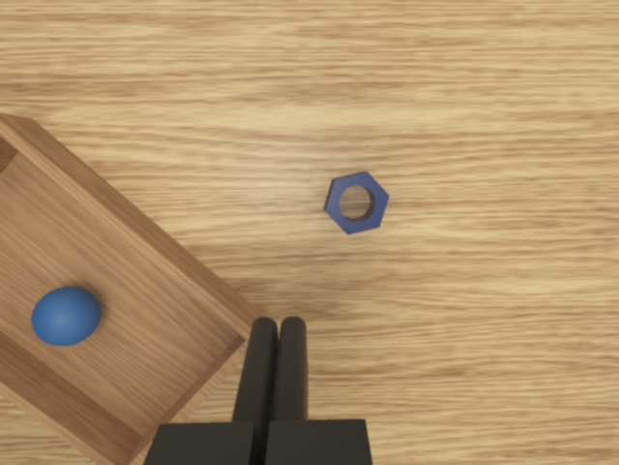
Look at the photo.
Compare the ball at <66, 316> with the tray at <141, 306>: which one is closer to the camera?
the ball
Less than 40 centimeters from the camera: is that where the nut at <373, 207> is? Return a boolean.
true
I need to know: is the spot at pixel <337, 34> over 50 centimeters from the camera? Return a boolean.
false
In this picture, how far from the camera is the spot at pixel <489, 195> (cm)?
27.1 centimeters
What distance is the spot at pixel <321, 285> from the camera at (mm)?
278 millimeters
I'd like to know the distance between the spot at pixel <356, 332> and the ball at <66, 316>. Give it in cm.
19.8 centimeters
